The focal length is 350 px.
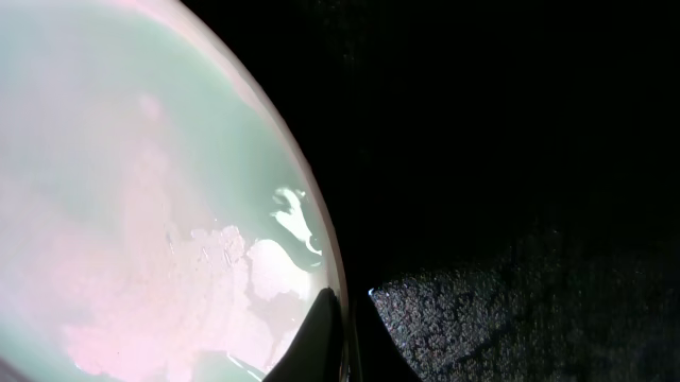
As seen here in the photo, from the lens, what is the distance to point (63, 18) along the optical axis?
0.09 meters

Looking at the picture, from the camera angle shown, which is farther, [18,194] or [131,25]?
[18,194]

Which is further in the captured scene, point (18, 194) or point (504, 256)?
point (18, 194)

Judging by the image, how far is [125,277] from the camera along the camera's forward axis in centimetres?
12.2

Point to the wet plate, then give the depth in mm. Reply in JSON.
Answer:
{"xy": [159, 191], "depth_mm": 107}

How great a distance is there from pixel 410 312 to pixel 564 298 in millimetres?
41

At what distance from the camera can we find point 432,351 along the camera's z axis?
4.11 inches

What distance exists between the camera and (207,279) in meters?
0.11

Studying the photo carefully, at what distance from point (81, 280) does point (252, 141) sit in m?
0.09

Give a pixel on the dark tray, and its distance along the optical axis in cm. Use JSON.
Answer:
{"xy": [510, 159], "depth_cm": 8.3}

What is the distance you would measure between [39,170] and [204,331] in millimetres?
78

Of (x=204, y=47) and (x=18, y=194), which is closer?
(x=204, y=47)

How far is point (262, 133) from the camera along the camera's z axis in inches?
3.62

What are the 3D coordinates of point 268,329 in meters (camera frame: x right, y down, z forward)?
(-0.023, 0.046, 0.113)

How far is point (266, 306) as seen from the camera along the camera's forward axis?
0.11 metres

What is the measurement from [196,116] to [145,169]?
1.04 inches

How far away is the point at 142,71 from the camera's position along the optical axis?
3.73 inches

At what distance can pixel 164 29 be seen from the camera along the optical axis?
89 millimetres

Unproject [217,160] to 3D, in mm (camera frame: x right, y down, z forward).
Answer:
(-34, -8, 98)
